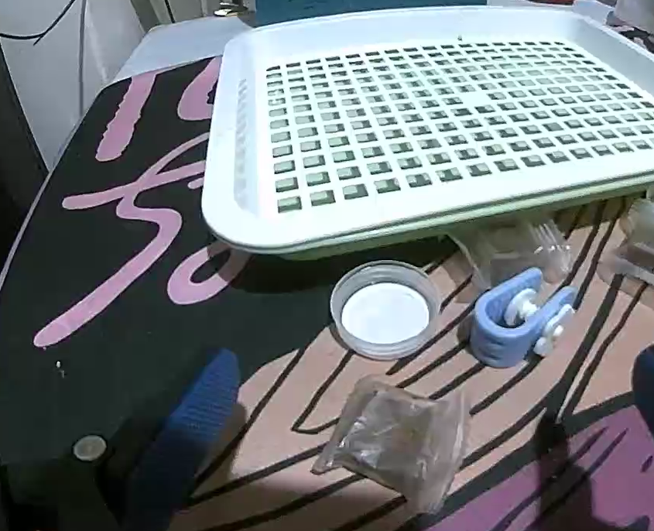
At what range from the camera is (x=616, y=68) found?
0.31m

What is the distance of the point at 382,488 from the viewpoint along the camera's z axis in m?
0.14

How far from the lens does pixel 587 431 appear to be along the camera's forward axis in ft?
0.46

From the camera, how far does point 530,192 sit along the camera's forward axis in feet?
0.57

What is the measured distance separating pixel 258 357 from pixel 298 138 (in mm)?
135

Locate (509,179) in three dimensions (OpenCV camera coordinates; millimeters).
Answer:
(73, -34, 178)

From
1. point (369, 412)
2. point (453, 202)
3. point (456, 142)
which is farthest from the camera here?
point (456, 142)

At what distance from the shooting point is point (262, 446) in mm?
155

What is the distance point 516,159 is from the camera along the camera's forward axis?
0.23 metres

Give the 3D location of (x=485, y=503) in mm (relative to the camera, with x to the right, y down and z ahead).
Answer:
(45, 76, 130)

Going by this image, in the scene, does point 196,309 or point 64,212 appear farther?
point 64,212

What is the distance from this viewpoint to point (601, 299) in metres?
0.18

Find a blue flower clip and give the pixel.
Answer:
(516,317)

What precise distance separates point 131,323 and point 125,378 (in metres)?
0.03

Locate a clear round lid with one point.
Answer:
(385, 317)

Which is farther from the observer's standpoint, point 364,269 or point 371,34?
point 371,34

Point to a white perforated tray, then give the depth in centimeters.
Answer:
(234, 151), 21.7 centimeters

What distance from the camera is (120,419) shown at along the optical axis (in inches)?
6.52

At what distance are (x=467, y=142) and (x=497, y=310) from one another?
11.7cm

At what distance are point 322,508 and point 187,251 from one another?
0.14 m
